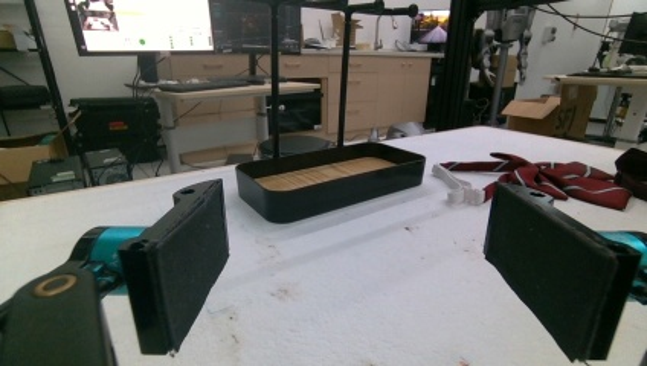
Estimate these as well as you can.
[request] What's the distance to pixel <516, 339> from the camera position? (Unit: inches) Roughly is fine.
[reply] Maybe 7 inches.
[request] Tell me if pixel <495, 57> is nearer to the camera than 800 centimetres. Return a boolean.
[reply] true
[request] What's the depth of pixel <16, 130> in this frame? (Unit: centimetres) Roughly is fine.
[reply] Depth: 231 centimetres.
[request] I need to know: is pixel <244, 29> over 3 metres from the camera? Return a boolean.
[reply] false
